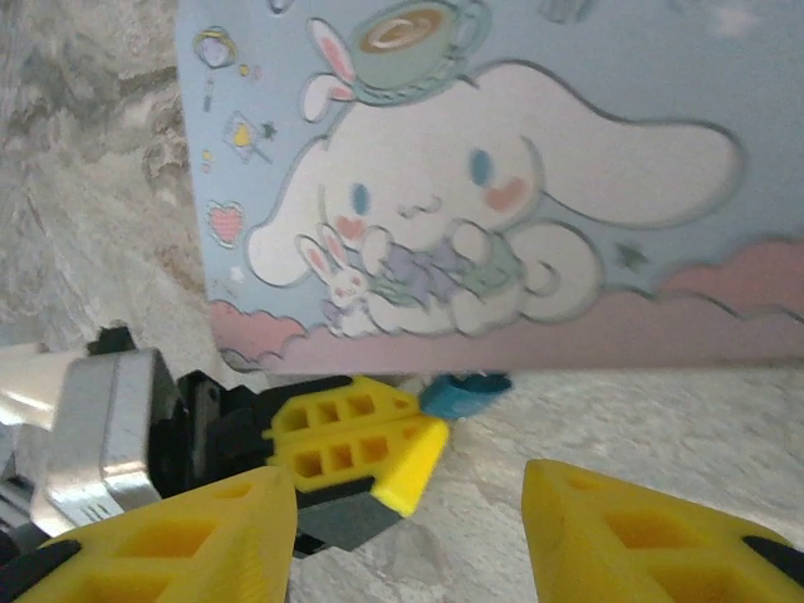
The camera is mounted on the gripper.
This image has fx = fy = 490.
Prompt: Give the lateral move that would center the gripper on the cartoon-printed tin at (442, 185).
Response: 0.008 meters right

Prompt: Tell me the distance from the viewpoint to the cartoon-printed tin.
Response: 0.114 meters

